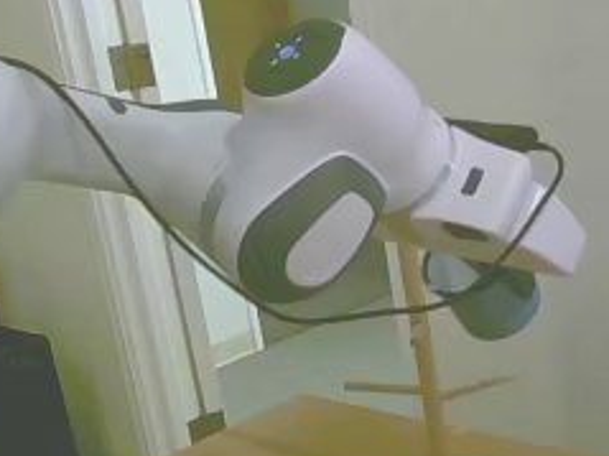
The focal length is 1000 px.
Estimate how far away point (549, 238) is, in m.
0.706
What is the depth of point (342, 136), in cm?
61.8
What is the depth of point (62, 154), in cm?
62.1
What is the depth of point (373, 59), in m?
0.622
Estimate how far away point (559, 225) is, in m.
0.712
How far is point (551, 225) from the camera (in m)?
0.706
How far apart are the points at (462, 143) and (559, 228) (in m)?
0.091
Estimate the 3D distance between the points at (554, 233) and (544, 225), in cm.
1.2
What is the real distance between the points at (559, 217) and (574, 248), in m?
0.031
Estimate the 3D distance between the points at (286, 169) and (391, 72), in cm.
9.3
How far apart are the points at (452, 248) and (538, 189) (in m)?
0.110
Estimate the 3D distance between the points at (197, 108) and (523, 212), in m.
0.239
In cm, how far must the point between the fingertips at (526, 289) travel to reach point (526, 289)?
1.8
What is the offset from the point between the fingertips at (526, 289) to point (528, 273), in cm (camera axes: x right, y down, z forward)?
0.1, -1.3, -2.2
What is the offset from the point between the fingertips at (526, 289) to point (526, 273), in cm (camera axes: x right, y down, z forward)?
-0.2, -1.3, -2.7
